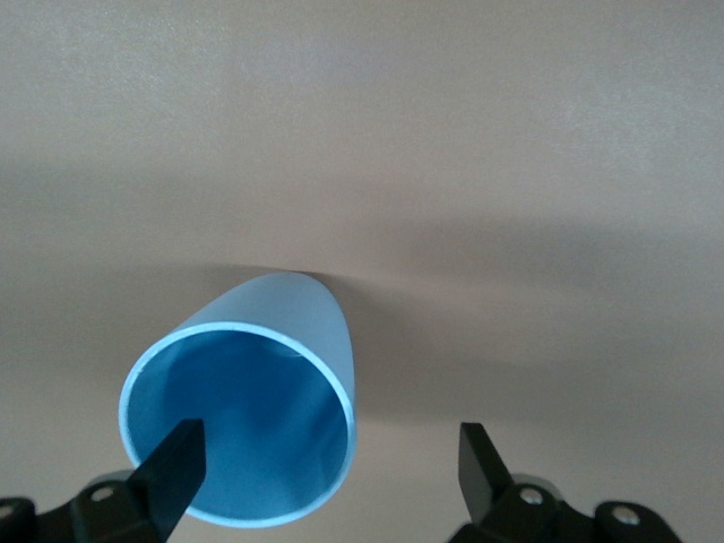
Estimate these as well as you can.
What's the distance to the surface at column 46, row 294 from the camera position?
1) 24cm
2) 42cm

1)

what is distance of the surface at column 125, row 118 to the camera
1) 21cm
2) 45cm

1)

Can you tell how far the surface at column 657, row 270 is from the camera?
1) 23cm
2) 11cm

1)

What's the as-the-crow-flies distance from the surface at column 325, row 429 to the surface at column 82, row 272?
1) 31cm
2) 16cm

2)

depth from camera for the surface at column 439, row 119
1) 10cm
2) 2cm
3) 4cm
4) 21cm

4)

Guess how far the surface at column 258, row 213 is from the lens.
1) 22cm
2) 192cm
3) 94cm
4) 46cm

1)

Which is closer to the camera if you compare the surface at column 325, row 429 and the surface at column 82, row 272?
1) the surface at column 82, row 272
2) the surface at column 325, row 429

2)

